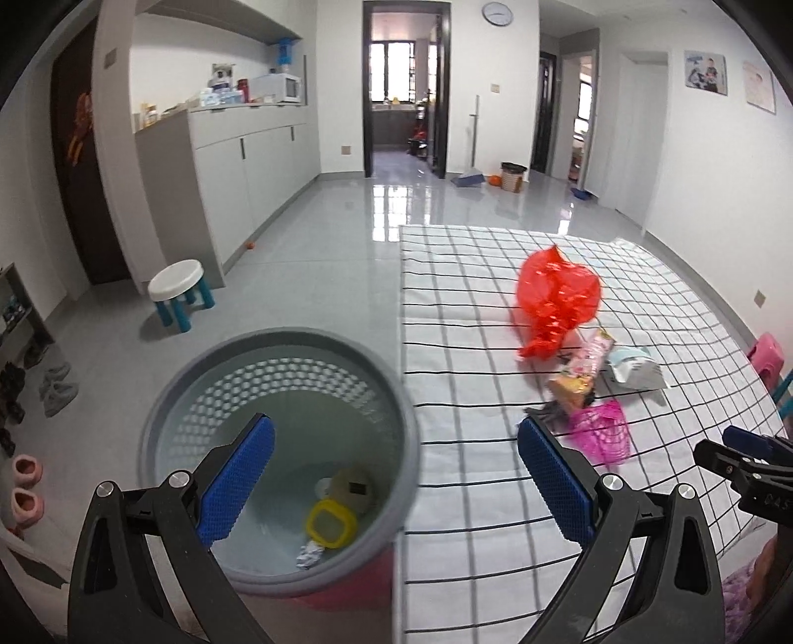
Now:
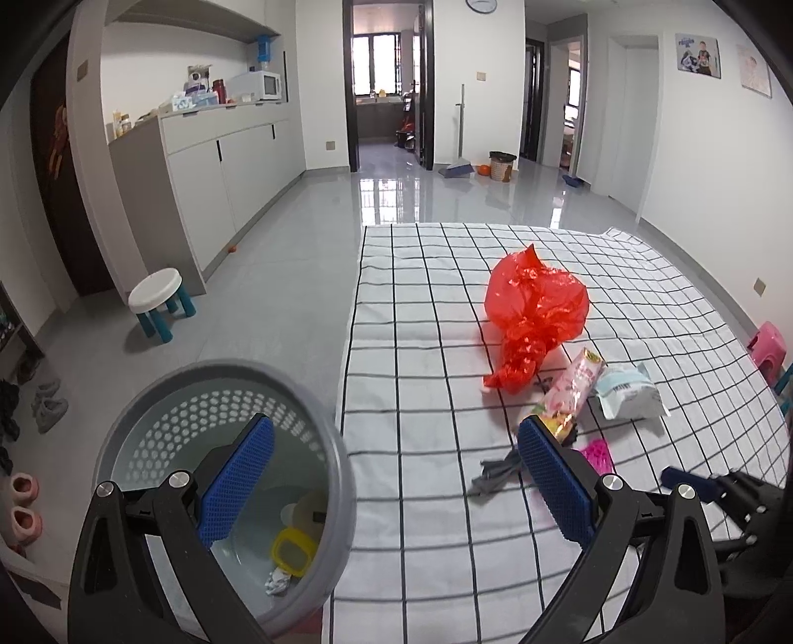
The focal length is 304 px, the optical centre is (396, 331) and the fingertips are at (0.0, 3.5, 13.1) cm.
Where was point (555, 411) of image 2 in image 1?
[578, 373]
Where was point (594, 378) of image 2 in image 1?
[607, 351]
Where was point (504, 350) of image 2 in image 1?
[534, 327]
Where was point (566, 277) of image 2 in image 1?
[583, 270]
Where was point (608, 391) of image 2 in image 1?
[618, 362]
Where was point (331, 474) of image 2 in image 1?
[402, 421]
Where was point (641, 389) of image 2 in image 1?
[645, 362]
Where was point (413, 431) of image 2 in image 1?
[464, 388]
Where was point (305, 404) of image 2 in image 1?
[374, 364]
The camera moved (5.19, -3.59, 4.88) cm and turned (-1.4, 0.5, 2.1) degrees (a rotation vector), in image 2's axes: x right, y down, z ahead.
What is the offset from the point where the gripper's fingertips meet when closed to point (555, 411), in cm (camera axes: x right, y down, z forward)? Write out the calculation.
Match in image 1: (578, 373)
Lens distortion: too large to triangulate
Depth ≈ 21.9 cm
Right of the camera ≈ 12.9 cm
Down from the camera ≈ 6.5 cm
Offset = (right, down, depth) - fingertips = (12.9, 6.5, 21.9) - (0.0, 3.5, 13.1) = (12.9, 3.0, 8.8) cm
Would closing now pinch that exact spot? no
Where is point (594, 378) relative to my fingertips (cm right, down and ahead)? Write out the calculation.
Match in image 1: (607, 351)
Lens distortion: too large to triangulate
Depth ≈ 22.7 cm
Right of the camera ≈ 17.6 cm
Down from the camera ≈ 4.2 cm
Offset = (right, down, depth) - fingertips = (17.6, 4.2, 22.7) - (0.0, 3.5, 13.1) = (17.6, 0.7, 9.6) cm
Would closing now pinch that exact spot? no
